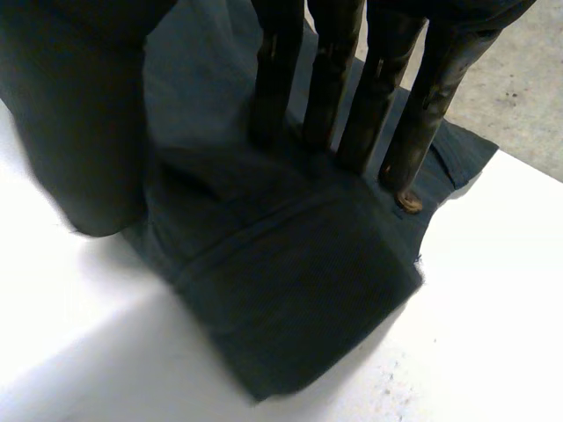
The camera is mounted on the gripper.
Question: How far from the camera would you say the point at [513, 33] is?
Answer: 50.5 centimeters

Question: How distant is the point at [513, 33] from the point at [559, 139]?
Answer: 17.0 centimeters

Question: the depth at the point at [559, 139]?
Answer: 50.7 centimeters

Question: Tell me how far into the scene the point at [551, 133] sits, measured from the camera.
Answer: 51.1 centimeters

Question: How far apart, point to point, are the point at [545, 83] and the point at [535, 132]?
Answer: 7.0 centimeters

